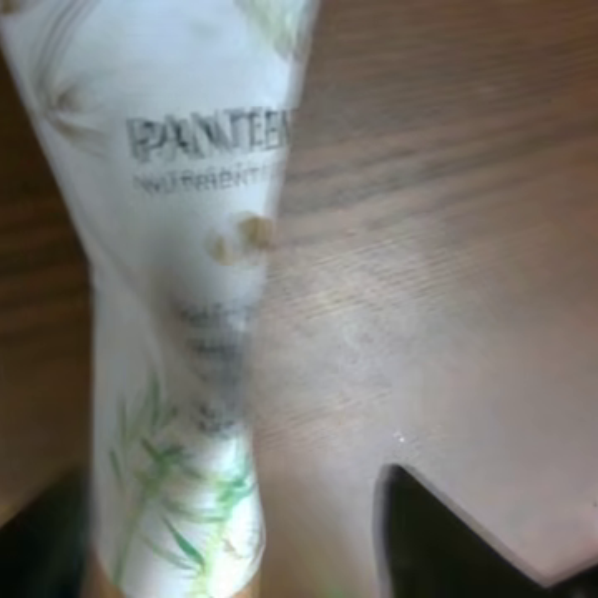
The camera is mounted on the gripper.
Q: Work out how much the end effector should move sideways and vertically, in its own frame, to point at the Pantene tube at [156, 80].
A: left 10 mm, up 67 mm
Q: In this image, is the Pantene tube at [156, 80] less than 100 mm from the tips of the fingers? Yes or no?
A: yes
